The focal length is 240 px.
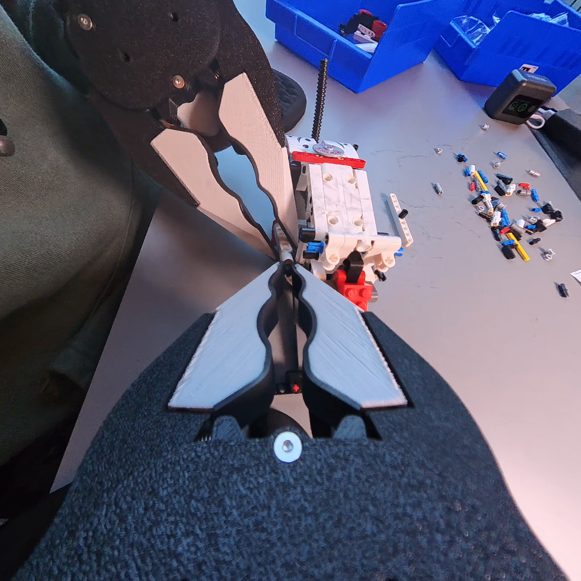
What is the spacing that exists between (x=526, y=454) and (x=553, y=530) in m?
0.044

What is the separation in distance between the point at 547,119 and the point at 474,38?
8.89 inches

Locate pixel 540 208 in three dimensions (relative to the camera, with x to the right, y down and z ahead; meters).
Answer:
(0.354, -0.117, 0.346)

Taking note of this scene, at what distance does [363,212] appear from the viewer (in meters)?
0.153

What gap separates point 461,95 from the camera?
46.9 cm

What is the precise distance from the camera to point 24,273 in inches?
5.32

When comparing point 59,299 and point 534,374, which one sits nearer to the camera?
point 59,299

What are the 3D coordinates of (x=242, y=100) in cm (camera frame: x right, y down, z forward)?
(-2.7, -10.6, 13.6)

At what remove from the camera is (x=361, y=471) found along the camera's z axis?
48mm

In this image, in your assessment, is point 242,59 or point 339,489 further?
point 242,59

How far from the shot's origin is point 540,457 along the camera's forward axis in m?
0.188

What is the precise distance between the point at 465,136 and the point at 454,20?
356 millimetres

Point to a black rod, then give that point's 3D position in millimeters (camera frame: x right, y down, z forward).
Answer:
(290, 330), at (0, 32, 197)

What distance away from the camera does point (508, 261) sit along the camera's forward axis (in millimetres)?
283

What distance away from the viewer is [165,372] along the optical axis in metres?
0.072

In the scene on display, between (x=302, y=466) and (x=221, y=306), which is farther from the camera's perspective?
(x=221, y=306)

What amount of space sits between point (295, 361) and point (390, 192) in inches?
9.45

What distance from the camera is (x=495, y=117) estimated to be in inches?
17.52
